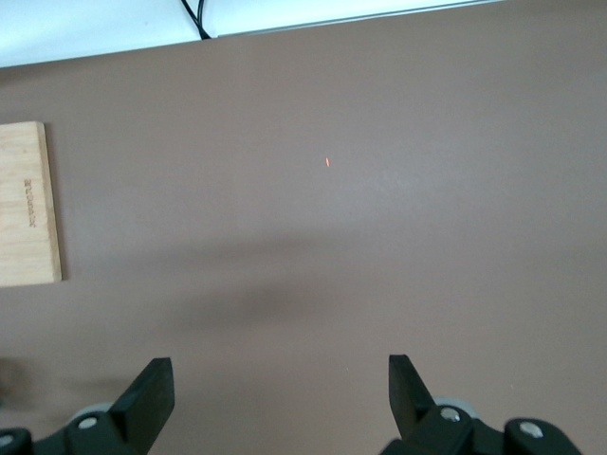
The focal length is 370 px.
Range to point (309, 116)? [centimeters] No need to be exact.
52

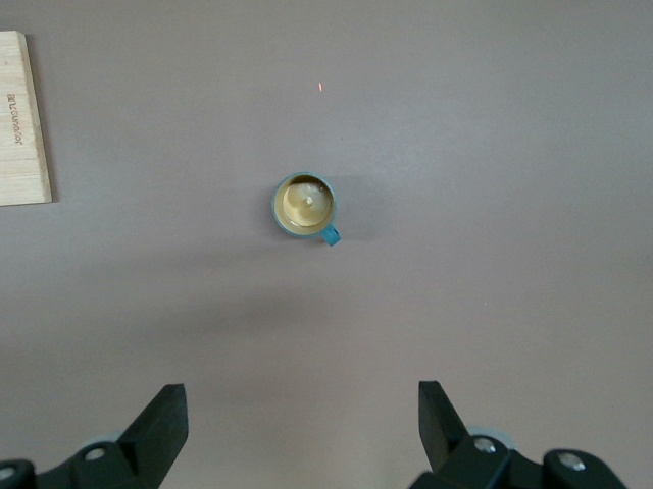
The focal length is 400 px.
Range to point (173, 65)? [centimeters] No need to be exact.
57

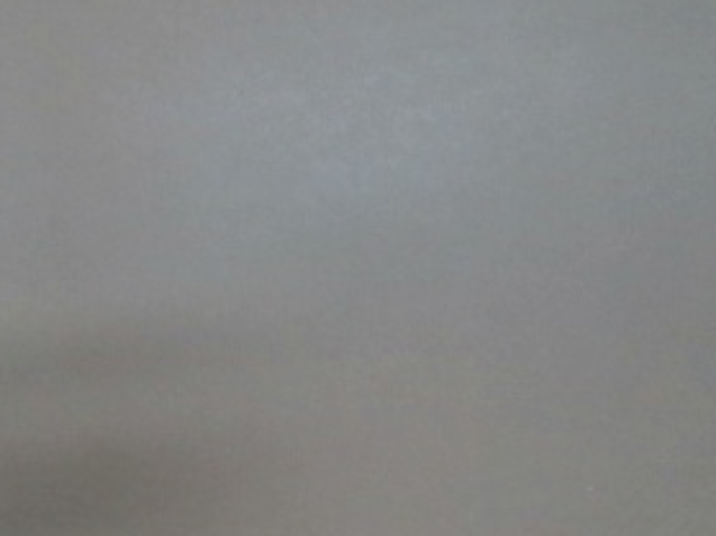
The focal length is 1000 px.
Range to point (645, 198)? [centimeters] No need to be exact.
66

